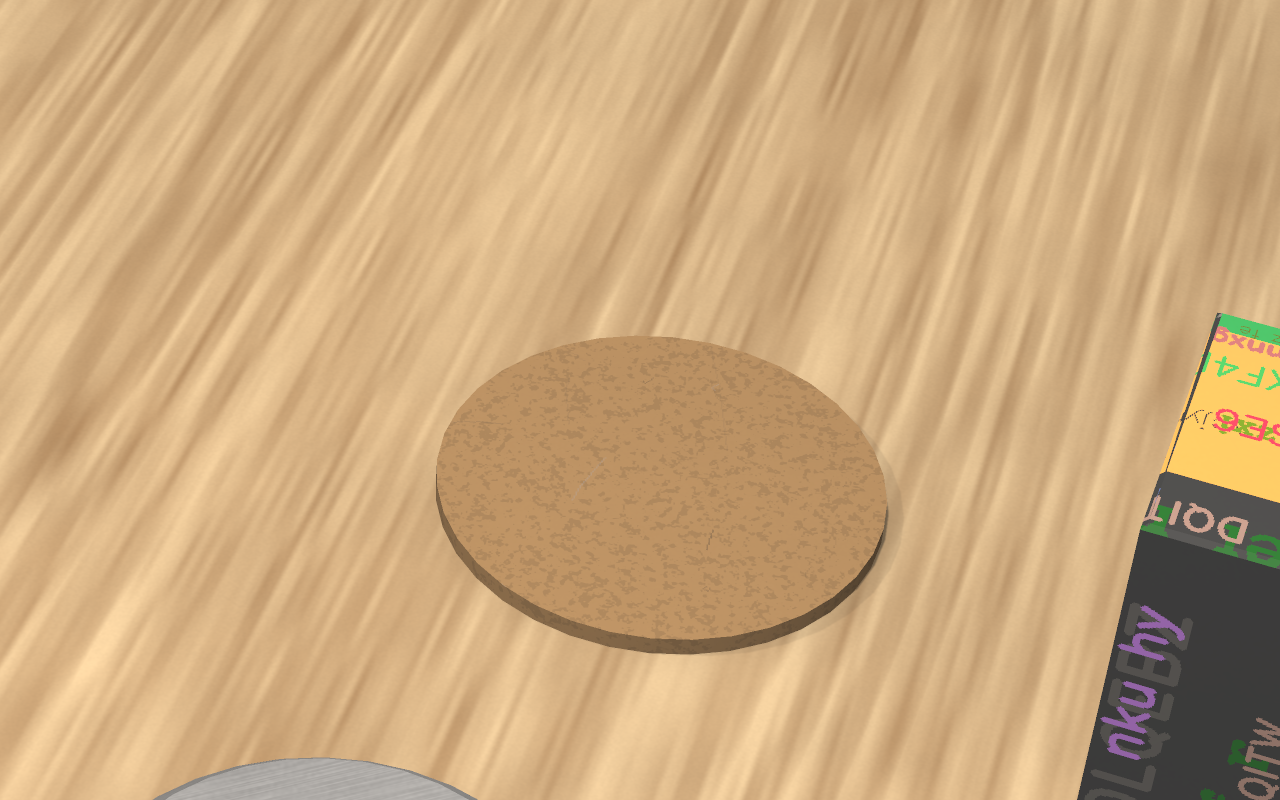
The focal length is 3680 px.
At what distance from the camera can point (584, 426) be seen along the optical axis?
29.64 inches

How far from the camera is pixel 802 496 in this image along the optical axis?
0.742 metres

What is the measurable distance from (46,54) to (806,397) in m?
0.202

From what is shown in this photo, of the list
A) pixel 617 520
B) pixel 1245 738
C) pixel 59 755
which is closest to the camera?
pixel 1245 738

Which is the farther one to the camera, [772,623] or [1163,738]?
[772,623]

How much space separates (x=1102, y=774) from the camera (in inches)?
20.05

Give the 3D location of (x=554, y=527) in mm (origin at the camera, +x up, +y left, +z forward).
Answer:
(-25, 17, 729)

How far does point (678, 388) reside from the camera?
76.4 cm

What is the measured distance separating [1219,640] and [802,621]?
23.4 cm

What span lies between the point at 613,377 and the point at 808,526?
5.8 cm

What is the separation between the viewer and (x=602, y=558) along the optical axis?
0.723 metres

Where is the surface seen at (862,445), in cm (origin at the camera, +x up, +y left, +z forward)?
(-0.9, -4.6, 75.6)

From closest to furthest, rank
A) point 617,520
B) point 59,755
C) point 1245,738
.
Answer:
point 1245,738 → point 59,755 → point 617,520

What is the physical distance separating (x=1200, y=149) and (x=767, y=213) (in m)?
0.107

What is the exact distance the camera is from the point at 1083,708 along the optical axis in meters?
0.709

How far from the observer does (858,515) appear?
2.425 feet

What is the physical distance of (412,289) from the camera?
0.788 m

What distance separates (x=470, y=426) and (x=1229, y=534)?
0.292 m

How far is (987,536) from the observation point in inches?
29.28

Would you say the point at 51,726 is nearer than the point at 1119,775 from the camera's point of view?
No

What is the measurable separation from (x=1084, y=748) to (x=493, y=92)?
23.1 centimetres

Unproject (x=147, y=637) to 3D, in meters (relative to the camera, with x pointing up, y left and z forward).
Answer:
(-0.045, 0.094, 0.702)
